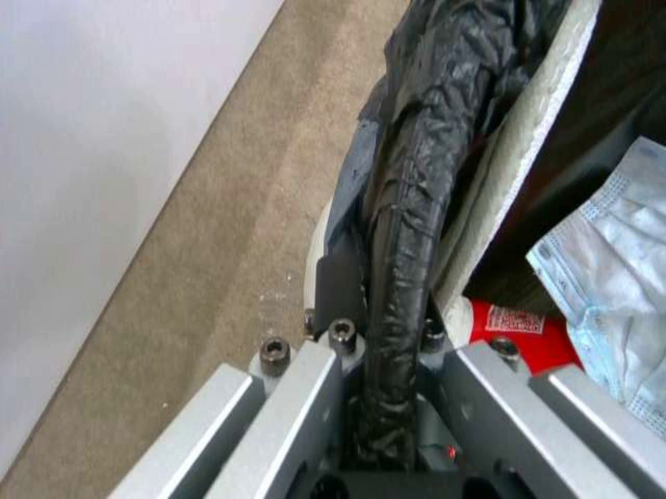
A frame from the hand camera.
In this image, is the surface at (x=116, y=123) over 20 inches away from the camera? no
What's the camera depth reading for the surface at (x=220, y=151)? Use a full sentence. Measured from the camera, the surface at (x=220, y=151) is 24.0 inches away.
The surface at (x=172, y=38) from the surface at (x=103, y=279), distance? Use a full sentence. The surface at (x=172, y=38) and the surface at (x=103, y=279) sit about 10.0 inches from each other.
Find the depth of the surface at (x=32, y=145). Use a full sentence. The surface at (x=32, y=145) appears at a camera distance of 11.9 inches.
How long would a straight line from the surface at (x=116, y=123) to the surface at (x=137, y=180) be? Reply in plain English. Straight-line distance, the surface at (x=116, y=123) to the surface at (x=137, y=180): 3.2 inches.
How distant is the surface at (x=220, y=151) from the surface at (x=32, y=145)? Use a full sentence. The distance of the surface at (x=32, y=145) from the surface at (x=220, y=151) is about 12.7 inches.
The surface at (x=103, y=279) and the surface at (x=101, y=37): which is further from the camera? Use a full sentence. Of the surface at (x=103, y=279) and the surface at (x=101, y=37), the more distant from the viewpoint is the surface at (x=103, y=279).
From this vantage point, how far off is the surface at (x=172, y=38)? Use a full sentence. Measured from the camera, the surface at (x=172, y=38) is 17.2 inches away.
